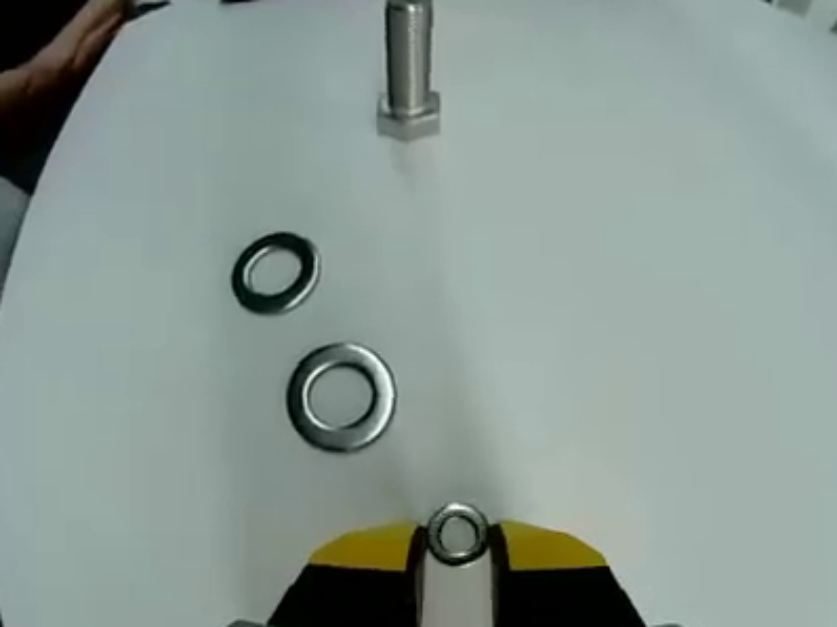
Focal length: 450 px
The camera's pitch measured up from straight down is 27 degrees.
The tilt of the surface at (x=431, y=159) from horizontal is 0 degrees.
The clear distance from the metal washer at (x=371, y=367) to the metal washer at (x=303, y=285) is 2.0cm.
